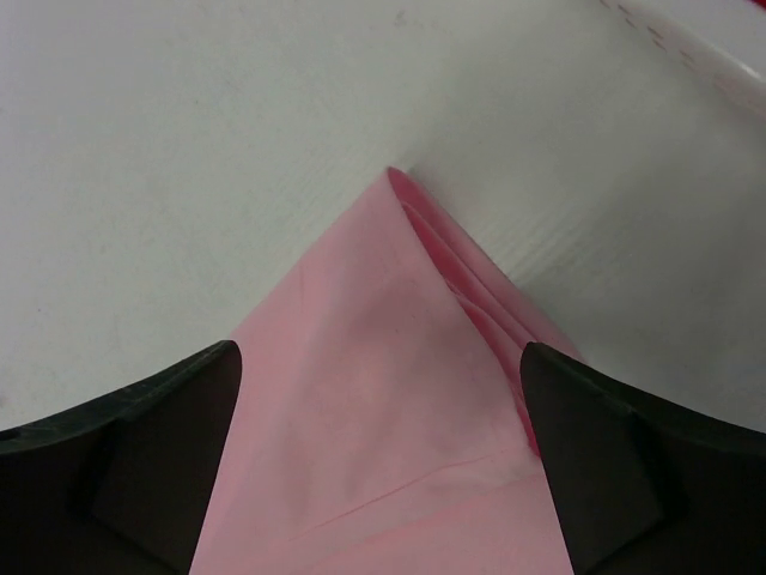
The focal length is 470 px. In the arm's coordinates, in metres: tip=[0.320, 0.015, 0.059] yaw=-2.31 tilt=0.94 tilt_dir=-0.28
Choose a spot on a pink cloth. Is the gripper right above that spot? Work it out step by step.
Pink cloth: pixel (378, 455)
Going straight down, the gripper lands at: (440, 324)
Error right in the picture: about -0.028 m
Error up in the picture: about -0.062 m
Picture right, in the arm's axes = (cos(yaw), sin(yaw)) = (cos(-2.31), sin(-2.31)) = (-0.674, -0.739)
Picture up, in the arm's axes = (-sin(yaw), cos(yaw)) = (0.739, -0.674)
Move = error right * picture right + error up * picture up = -0.028 * (-0.674, -0.739) + (-0.062) * (0.739, -0.674) = (-0.027, 0.062) m
Target = tip + move = (0.320, 0.015) + (-0.027, 0.062) = (0.293, 0.077) m
Length of the move = sqrt((-0.027)^2 + 0.062^2) = 0.068 m
Lined up (within 0.02 m)? 0.068 >= 0.02, so no
